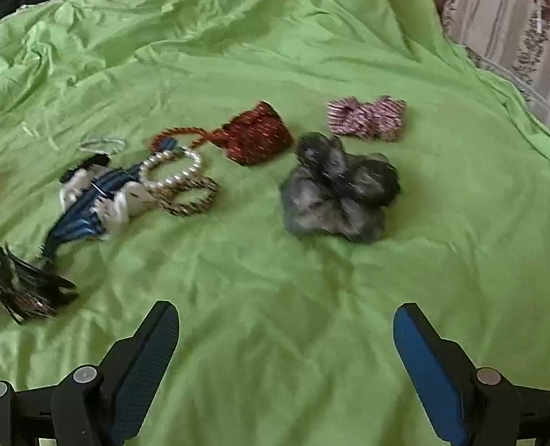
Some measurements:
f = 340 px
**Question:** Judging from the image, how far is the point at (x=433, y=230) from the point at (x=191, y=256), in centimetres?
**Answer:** Close to 20.0 centimetres.

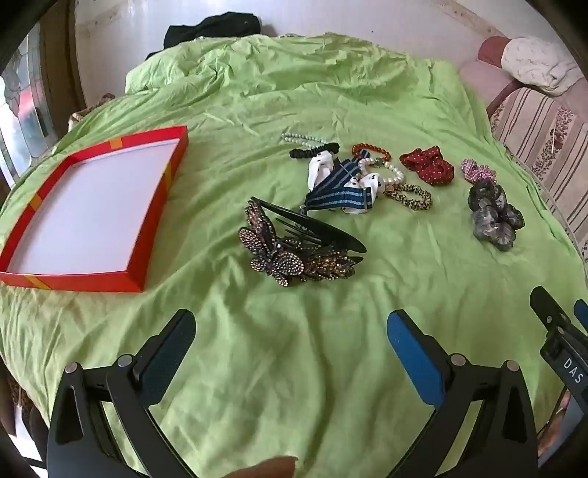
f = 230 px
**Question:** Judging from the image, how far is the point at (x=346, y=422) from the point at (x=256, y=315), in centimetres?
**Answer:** Close to 9.1 centimetres.

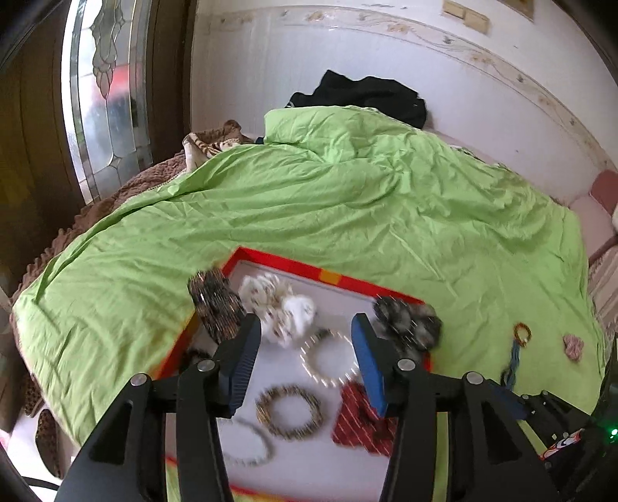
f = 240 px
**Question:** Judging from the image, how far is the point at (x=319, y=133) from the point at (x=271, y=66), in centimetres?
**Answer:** Close to 48.2 centimetres.

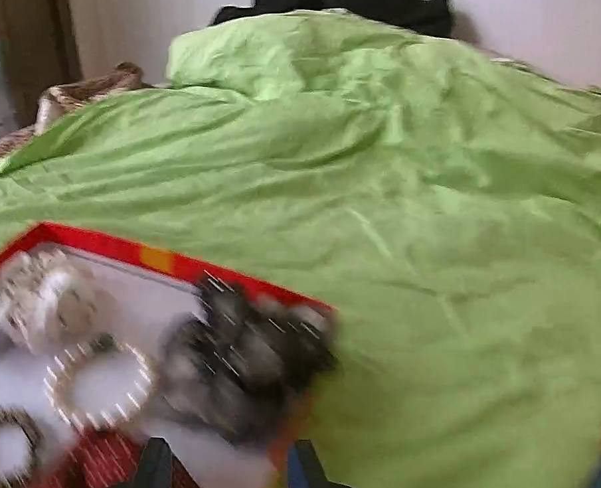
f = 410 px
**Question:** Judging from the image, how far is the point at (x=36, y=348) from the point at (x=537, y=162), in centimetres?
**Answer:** Close to 53.0 centimetres.

